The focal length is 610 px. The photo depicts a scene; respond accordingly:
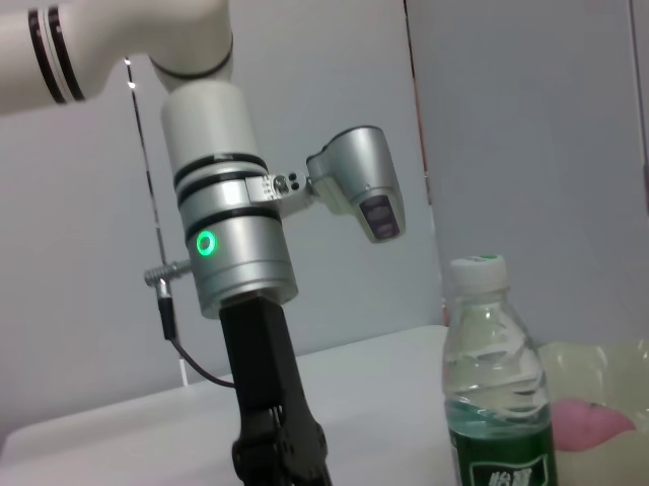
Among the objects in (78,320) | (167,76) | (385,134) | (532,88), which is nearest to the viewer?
(167,76)

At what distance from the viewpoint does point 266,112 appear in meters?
0.853

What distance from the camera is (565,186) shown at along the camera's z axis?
0.670m

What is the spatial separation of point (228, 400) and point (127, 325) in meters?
0.180

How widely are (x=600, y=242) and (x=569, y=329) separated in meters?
0.120

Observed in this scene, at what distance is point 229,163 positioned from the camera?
0.361 m

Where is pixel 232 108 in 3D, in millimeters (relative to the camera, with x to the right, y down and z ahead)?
(-60, -83, 377)

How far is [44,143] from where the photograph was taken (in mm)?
759

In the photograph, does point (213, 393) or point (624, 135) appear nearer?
point (624, 135)

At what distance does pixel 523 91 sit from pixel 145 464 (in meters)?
0.563

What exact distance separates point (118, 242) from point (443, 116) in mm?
474

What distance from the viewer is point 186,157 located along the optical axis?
364 mm

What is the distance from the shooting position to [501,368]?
13.66 inches

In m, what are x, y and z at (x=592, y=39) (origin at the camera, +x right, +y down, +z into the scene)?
(0.253, -0.198, 0.601)

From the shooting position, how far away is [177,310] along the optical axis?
83.3cm

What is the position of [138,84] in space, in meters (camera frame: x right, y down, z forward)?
(-0.248, -0.206, 0.795)

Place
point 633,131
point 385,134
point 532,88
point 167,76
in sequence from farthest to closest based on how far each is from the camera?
point 385,134 → point 532,88 → point 633,131 → point 167,76

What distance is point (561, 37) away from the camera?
0.639m

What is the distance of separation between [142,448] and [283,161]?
420 millimetres

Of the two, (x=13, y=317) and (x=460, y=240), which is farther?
(x=460, y=240)

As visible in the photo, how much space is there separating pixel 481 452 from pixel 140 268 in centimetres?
57.6

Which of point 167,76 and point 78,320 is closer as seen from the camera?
point 167,76

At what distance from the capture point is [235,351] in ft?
1.159
